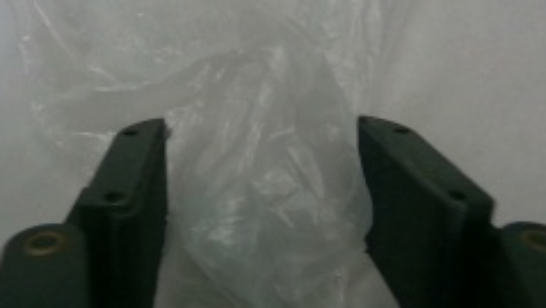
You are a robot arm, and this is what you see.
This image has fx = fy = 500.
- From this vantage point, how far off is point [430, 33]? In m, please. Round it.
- Around 0.13 m.
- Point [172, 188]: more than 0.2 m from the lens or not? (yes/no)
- no
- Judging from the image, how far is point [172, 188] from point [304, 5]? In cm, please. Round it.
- About 5 cm apart.
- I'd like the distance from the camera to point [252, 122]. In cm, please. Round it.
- Depth: 11 cm.
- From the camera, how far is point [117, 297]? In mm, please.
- That's 70 mm.
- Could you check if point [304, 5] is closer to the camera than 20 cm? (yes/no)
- yes
